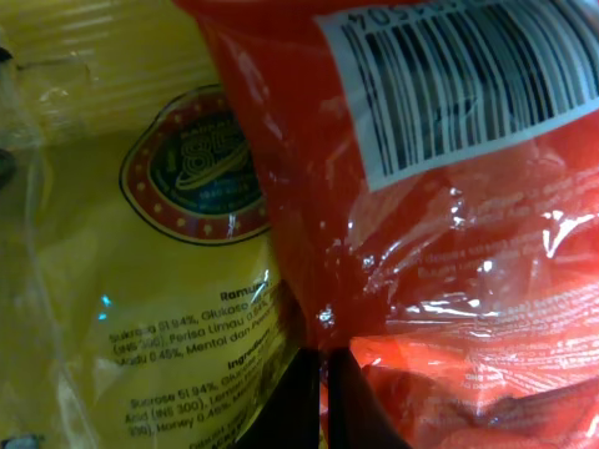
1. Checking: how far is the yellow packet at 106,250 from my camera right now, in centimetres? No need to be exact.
8 cm
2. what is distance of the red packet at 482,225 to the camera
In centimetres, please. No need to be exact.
8 cm
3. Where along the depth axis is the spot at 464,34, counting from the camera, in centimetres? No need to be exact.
7 cm
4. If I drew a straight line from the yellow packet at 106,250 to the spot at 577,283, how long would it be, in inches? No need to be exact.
4 in
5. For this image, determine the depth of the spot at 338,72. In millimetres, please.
72 mm
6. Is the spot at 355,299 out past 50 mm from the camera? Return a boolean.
True
